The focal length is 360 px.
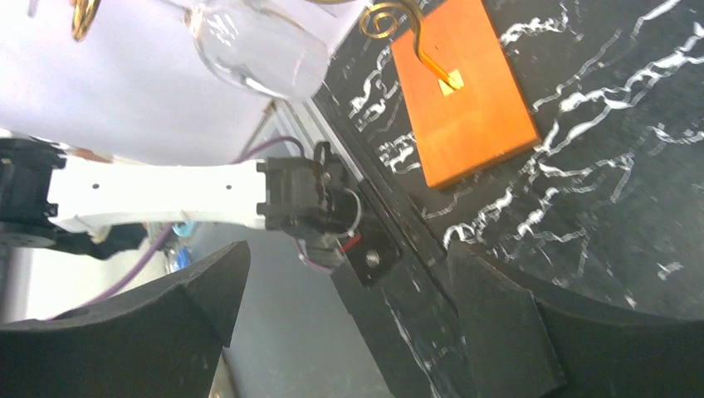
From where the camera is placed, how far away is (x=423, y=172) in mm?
429

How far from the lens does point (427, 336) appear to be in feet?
1.274

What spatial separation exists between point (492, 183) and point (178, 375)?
34.2 cm

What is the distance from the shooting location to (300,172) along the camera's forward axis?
386 millimetres

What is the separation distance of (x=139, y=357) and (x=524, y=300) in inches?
3.35

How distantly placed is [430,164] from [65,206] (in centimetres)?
35.9

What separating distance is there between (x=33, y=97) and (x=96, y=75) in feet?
0.290

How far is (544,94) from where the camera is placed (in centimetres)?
34.9

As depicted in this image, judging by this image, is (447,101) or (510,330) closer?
(510,330)

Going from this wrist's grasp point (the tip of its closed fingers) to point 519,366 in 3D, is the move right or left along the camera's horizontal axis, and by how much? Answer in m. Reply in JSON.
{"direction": "right", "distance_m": 0.048}

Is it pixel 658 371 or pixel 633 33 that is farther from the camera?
pixel 633 33

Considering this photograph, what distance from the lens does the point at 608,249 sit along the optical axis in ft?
0.959

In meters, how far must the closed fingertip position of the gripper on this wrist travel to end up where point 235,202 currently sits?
0.243

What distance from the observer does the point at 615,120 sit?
0.997 ft

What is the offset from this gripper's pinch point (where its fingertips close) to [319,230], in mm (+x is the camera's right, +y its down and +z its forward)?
(-30, 14, 257)

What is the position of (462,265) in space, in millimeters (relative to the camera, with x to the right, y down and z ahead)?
(40, 23, 129)

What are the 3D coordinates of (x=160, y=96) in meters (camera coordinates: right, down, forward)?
(-0.316, -0.175, 0.588)

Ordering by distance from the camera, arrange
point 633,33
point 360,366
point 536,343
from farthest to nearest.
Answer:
point 360,366 → point 633,33 → point 536,343

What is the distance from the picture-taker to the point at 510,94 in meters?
0.350

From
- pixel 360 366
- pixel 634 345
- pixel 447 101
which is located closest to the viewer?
pixel 634 345

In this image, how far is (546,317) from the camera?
0.075 m

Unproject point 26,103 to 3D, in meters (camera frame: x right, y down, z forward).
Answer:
(-0.467, -0.142, 0.509)

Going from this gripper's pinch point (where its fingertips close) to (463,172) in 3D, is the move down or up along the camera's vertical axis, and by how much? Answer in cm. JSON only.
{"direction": "up", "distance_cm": 4.9}

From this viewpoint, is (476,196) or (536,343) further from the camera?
(476,196)

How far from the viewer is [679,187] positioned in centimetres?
26.8

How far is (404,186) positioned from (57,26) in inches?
19.64

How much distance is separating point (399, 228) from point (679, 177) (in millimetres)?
261
